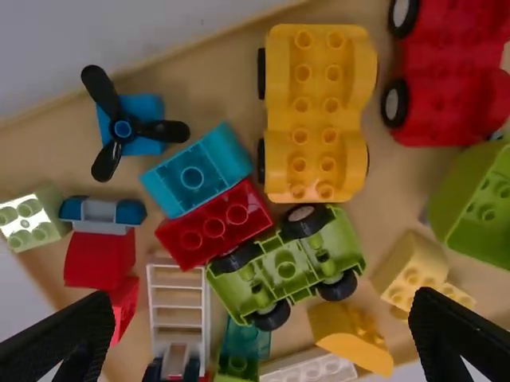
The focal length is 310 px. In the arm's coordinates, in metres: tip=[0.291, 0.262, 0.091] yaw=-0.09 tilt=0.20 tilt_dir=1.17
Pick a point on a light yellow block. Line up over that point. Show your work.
Light yellow block: at (414, 271)
Where the gripper would land: (253, 212)
Error right in the image ~ 0.110 m
Error up in the image ~ -0.048 m
Image right, in the arm's axes = (cos(yaw), sin(yaw)) = (cos(-0.09), sin(-0.09)) = (0.996, -0.090)
Image up, in the arm's axes = (-sin(yaw), cos(yaw)) = (0.090, 0.996)
Move = error right * image right + error up * image up = 0.110 * (0.996, -0.090) + (-0.048) * (0.090, 0.996) = (0.105, -0.058) m
New position = tip + move = (0.291, 0.262) + (0.105, -0.058) = (0.396, 0.204) m
Length of the move = sqrt(0.105**2 + (-0.058)**2) = 0.120 m
Lined up before moving (within 0.02 m)? 0.120 >= 0.02, so no
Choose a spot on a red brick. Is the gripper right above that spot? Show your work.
Red brick: at (213, 225)
Where the gripper would land: (253, 212)
Error right in the image ~ -0.022 m
Error up in the image ~ -0.007 m
Image right, in the arm's axes = (cos(yaw), sin(yaw)) = (cos(-0.09), sin(-0.09)) = (0.996, -0.090)
Image up, in the arm's axes = (-sin(yaw), cos(yaw)) = (0.090, 0.996)
Move = error right * image right + error up * image up = -0.022 * (0.996, -0.090) + (-0.007) * (0.090, 0.996) = (-0.023, -0.005) m
New position = tip + move = (0.291, 0.262) + (-0.023, -0.005) = (0.268, 0.257) m
Length of the move = sqrt((-0.023)**2 + (-0.005)**2) = 0.024 m
Lined up (within 0.02 m)? 0.024 >= 0.02, so no
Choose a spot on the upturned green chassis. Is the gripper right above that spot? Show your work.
Upturned green chassis: at (286, 270)
Where the gripper would land: (253, 212)
Error right in the image ~ 0.022 m
Error up in the image ~ -0.042 m
Image right, in the arm's axes = (cos(yaw), sin(yaw)) = (cos(-0.09), sin(-0.09)) = (0.996, -0.090)
Image up, in the arm's axes = (-sin(yaw), cos(yaw)) = (0.090, 0.996)
Move = error right * image right + error up * image up = 0.022 * (0.996, -0.090) + (-0.042) * (0.090, 0.996) = (0.018, -0.044) m
New position = tip + move = (0.291, 0.262) + (0.018, -0.044) = (0.309, 0.218) m
Length of the move = sqrt(0.018**2 + (-0.044)**2) = 0.048 m
Lined up (within 0.02 m)? 0.048 >= 0.02, so no
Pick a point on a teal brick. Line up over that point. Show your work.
Teal brick: at (195, 170)
Where the gripper would land: (253, 212)
Error right in the image ~ -0.031 m
Error up in the image ~ 0.026 m
Image right, in the arm's axes = (cos(yaw), sin(yaw)) = (cos(-0.09), sin(-0.09)) = (0.996, -0.090)
Image up, in the arm's axes = (-sin(yaw), cos(yaw)) = (0.090, 0.996)
Move = error right * image right + error up * image up = -0.031 * (0.996, -0.090) + 0.026 * (0.090, 0.996) = (-0.029, 0.029) m
New position = tip + move = (0.291, 0.262) + (-0.029, 0.029) = (0.262, 0.291) m
Length of the move = sqrt((-0.029)**2 + 0.029**2) = 0.041 m
Lined up before moving (within 0.02 m)? 0.041 >= 0.02, so no
